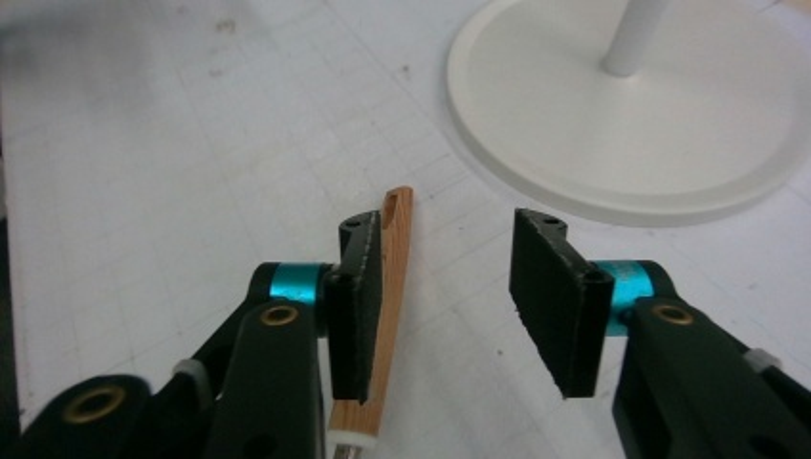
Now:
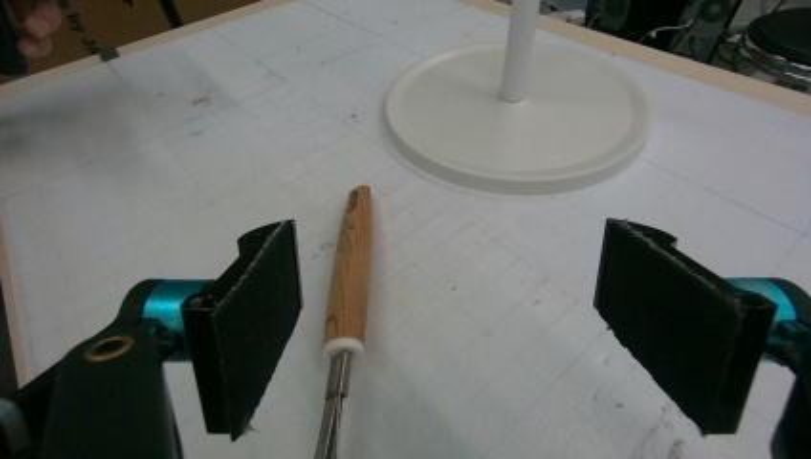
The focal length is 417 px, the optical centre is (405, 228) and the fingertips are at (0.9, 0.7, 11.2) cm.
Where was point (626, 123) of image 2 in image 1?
[779, 131]
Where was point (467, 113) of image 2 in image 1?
[554, 87]
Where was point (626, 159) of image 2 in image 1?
[766, 193]
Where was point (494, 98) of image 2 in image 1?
[594, 67]
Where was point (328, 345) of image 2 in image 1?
[331, 436]
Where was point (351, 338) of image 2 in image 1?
[360, 433]
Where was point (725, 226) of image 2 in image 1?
out of view
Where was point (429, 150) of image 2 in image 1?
[495, 140]
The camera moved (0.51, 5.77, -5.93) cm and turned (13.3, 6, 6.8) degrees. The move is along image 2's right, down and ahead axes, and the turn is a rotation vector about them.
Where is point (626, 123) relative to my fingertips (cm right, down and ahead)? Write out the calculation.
In image 1: (779, 131)
Lens distortion: small
With the camera's turn undone = (779, 131) rotated by (-13.3, -6, -6.8) degrees = (689, 197)
Shift in y = 197 - 123 = 74 px
Pixels from centre = 197 - 228 = -31 px
Depth = (focal length * move down - pixels from centre * move ahead) / shift = (417 * 5.77 - (-31) * (-5.93)) / 74 = (2406.09 - 183.83) / 74 = 2222.26 / 74 = 30.0 cm
Right of the camera ≈ 16.0 cm
Down from the camera ≈ -7.7 cm
From the fingertips = (right, down, depth) - fingertips = (16.0, -7.7, 30.0) - (0.9, 0.7, 11.2) = (15.1, -8.4, 18.8) cm
Between the fingers? no
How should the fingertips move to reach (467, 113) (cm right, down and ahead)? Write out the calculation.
In image 1: (554, 87)
Lens distortion: small
With the camera's turn undone = (554, 87) rotated by (-13.3, -6, -6.8) degrees = (489, 178)
Shift in y = 178 - 113 = 65 px
Pixels from centre = 178 - 228 = -50 px
Depth = (focal length * move down - pixels from centre * move ahead) / shift = (417 * 5.77 - (-50) * (-5.93)) / 65 = (2406.09 - 296.5) / 65 = 2109.59 / 65 = 32.5 cm
Right of the camera = (x - centre x) * depth / focal length = (467 - 405) * 32.5 / 417 = 4.8 cm
Down from the camera = (y - centre y) * depth / focal length = (113 - 228) * 32.5 / 417 = -9.0 cm
From the fingertips = (right, down, depth) - fingertips = (4.8, -9.0, 32.5) - (0.9, 0.7, 11.2) = (3.9, -9.7, 21.3) cm
Between the fingers? no
